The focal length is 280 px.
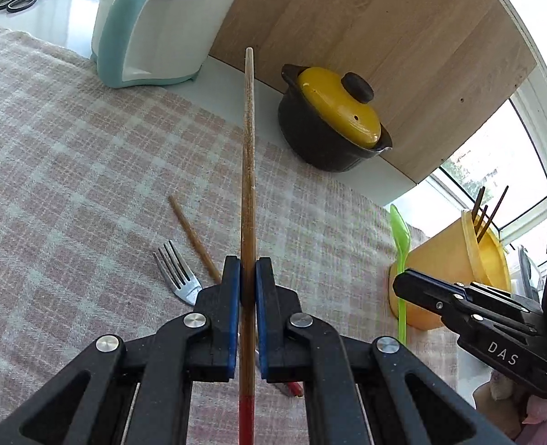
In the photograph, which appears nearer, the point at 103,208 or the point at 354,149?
the point at 103,208

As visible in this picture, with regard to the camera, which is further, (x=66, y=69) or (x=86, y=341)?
(x=66, y=69)

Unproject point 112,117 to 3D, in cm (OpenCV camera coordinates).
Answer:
(-17.1, -11.0, 25.0)

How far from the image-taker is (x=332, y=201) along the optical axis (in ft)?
1.227

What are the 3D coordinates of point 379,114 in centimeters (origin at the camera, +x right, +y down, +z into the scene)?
(20.0, -19.2, 46.5)

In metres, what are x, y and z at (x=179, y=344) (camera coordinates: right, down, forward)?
(-0.025, 0.034, 0.069)

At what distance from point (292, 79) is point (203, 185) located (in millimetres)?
184

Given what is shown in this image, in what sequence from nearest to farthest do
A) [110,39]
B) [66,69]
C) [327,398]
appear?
[327,398] → [110,39] → [66,69]

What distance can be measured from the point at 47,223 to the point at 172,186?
125 mm

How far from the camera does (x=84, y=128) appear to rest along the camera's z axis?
22.6cm

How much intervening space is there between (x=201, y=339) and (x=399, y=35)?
479 millimetres

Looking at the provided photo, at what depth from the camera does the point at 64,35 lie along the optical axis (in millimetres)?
258

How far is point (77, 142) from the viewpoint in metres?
0.217

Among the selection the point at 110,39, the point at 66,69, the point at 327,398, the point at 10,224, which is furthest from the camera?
the point at 66,69

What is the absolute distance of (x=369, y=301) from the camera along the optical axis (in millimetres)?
327

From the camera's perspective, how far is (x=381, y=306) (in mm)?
335

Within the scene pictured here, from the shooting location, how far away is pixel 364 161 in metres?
0.487

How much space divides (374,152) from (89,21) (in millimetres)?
492

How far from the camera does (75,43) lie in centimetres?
26.3

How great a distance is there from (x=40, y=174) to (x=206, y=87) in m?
0.256

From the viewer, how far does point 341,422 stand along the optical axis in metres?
0.048

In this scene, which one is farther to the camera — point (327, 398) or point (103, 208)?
point (103, 208)

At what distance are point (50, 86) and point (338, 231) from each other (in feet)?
1.302
